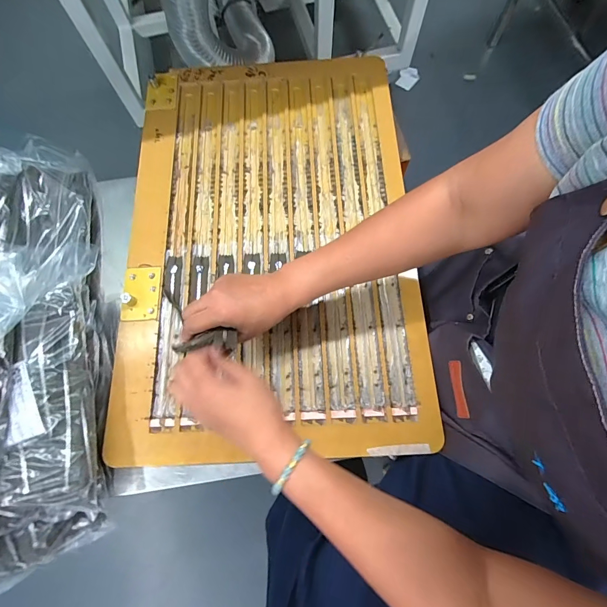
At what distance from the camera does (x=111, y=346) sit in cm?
50.2

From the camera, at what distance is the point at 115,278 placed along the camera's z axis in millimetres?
536

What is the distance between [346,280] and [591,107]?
9.43 inches

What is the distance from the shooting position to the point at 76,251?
0.516m

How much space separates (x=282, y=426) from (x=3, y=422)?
328 millimetres

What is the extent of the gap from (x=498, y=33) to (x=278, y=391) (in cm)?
188.2

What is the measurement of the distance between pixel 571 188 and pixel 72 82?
1673mm

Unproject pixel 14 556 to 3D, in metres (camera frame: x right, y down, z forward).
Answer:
(-0.312, 0.273, 0.358)

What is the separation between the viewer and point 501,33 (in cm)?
146.5

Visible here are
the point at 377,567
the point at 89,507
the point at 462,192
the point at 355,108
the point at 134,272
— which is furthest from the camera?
the point at 355,108

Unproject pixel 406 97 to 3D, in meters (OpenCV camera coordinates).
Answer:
(0.462, -0.927, 1.496)

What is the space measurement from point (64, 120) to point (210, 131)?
1.209 meters

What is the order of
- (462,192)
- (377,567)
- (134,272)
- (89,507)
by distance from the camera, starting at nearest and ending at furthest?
(377,567) → (462,192) → (89,507) → (134,272)

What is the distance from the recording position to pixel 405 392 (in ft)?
1.490

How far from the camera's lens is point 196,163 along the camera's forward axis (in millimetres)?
590

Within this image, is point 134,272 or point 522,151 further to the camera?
point 134,272

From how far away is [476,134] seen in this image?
1735 millimetres

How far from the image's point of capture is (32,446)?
38.1cm

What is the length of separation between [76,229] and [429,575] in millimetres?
628

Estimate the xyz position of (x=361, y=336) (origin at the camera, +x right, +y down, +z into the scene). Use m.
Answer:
(0.084, 0.048, 0.481)

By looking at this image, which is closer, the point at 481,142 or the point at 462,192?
the point at 462,192

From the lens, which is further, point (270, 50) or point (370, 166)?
point (270, 50)

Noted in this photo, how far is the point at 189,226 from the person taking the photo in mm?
550
